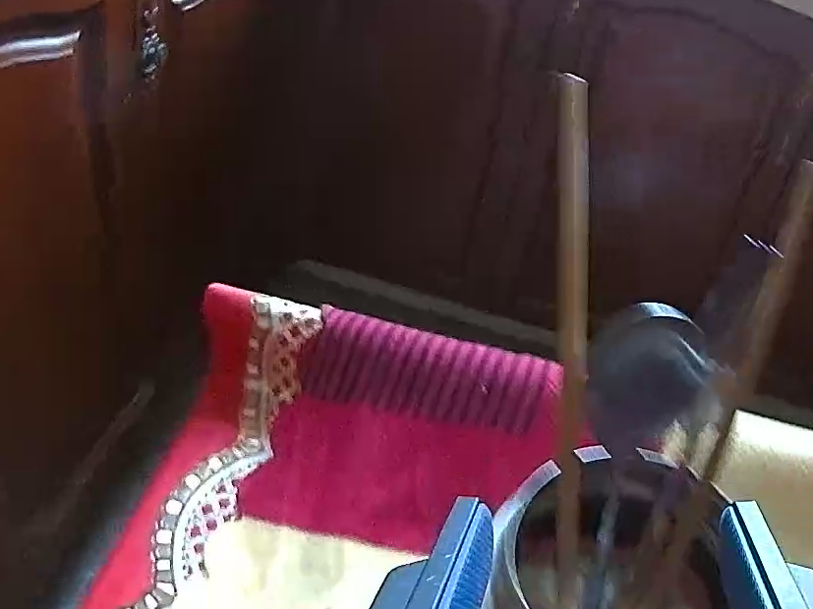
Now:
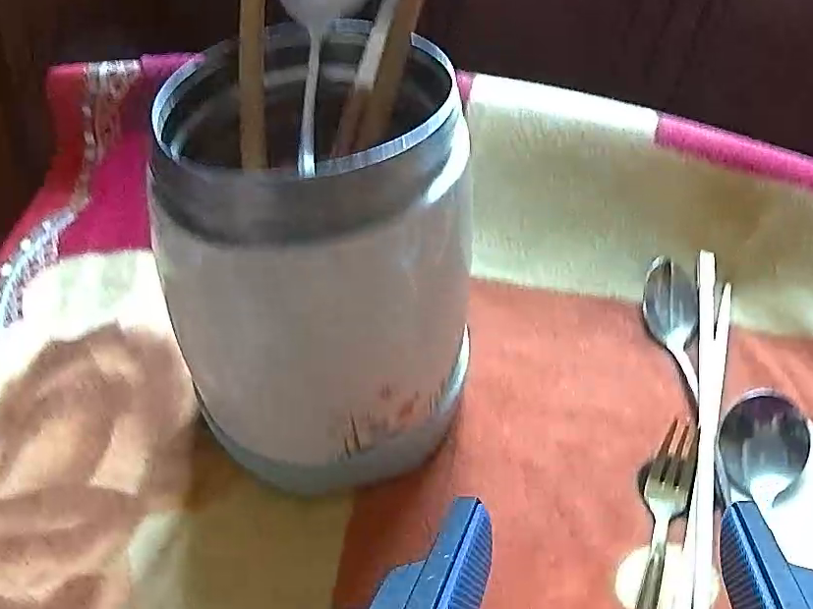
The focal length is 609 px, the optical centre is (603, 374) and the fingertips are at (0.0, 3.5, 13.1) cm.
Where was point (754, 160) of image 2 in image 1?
out of view
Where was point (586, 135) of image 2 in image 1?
[764, 459]
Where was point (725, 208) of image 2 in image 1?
out of view
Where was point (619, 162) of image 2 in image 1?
[789, 483]
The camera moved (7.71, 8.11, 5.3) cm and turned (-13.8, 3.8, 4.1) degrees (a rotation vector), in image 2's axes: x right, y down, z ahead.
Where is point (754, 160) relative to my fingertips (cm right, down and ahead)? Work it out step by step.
Match in image 1: out of view, so can't triangulate
Estimated depth ≈ 30.1 cm
Right of the camera ≈ 8.0 cm
Down from the camera ≈ -11.3 cm
From the fingertips = (right, down, depth) − fingertips = (8.0, -11.3, 30.1) − (0.0, 3.5, 13.1) = (8.0, -14.8, 17.0) cm
Would closing now pinch that exact spot? no
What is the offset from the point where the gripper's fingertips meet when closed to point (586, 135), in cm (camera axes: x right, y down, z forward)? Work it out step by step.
Match in image 1: (764, 459)
Lens distortion: too large to triangulate
Estimated depth ≈ 28.1 cm
Right of the camera ≈ -0.8 cm
Down from the camera ≈ -11.7 cm
From the fingertips = (right, down, depth) − fingertips = (-0.8, -11.7, 28.1) − (0.0, 3.5, 13.1) = (-0.8, -15.2, 15.0) cm
Would closing now pinch that exact spot? no
